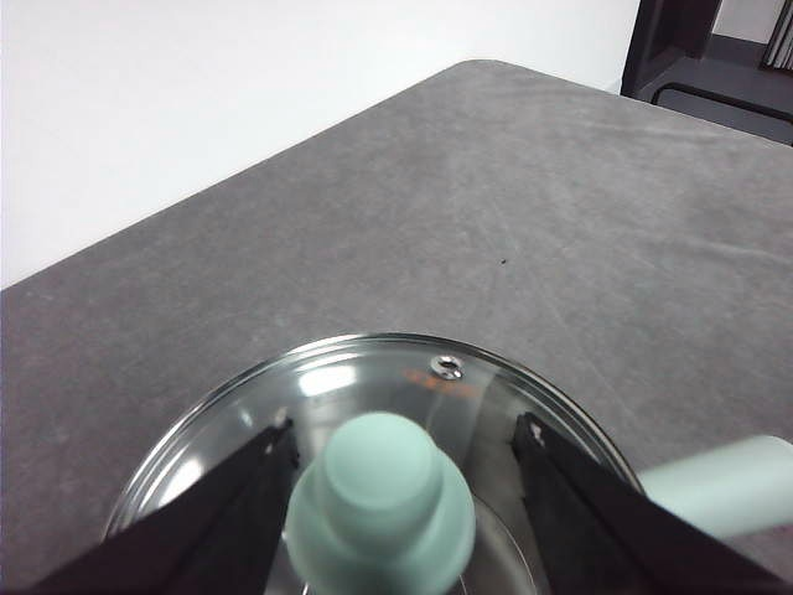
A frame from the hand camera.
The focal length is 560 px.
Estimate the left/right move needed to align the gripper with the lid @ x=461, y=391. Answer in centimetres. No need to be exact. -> 2 cm to the right
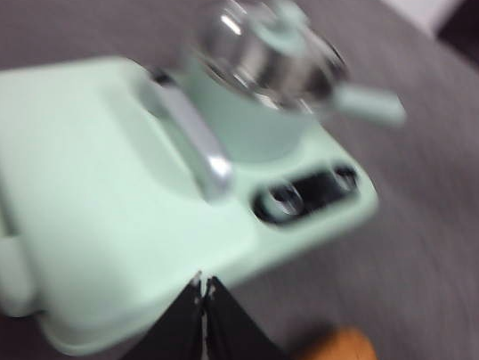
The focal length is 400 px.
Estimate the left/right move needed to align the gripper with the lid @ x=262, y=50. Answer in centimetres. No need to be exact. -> 5 cm to the right
